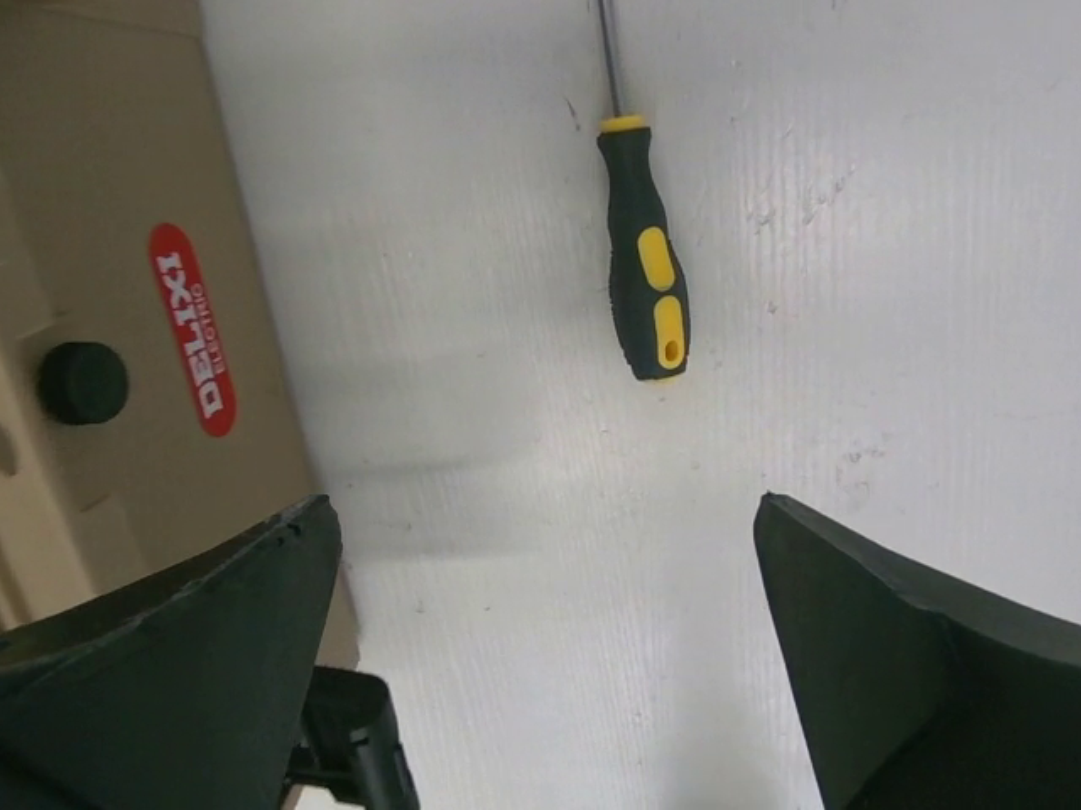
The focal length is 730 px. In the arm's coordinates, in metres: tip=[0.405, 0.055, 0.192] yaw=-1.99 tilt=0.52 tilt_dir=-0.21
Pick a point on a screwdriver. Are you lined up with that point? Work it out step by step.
Screwdriver: at (646, 274)
Going straight down, the gripper lands at: (597, 306)
Error right in the picture ≈ 0.020 m
Error up in the picture ≈ 0.019 m
Picture right, in the arm's axes = (cos(yaw), sin(yaw)) = (cos(-1.99), sin(-1.99)) = (-0.407, -0.913)
Picture up, in the arm's axes = (-sin(yaw), cos(yaw)) = (0.913, -0.407)
Move = error right × picture right + error up × picture up = 0.020 × (-0.407, -0.913) + 0.019 × (0.913, -0.407) = (0.009, -0.026) m
Target = tip + move = (0.405, 0.055) + (0.009, -0.026) = (0.414, 0.029) m
Distance to move = √(0.009² + (-0.026)²) = 0.028 m
Lined up (within 0.02 m)? 0.028 ≥ 0.02, so no
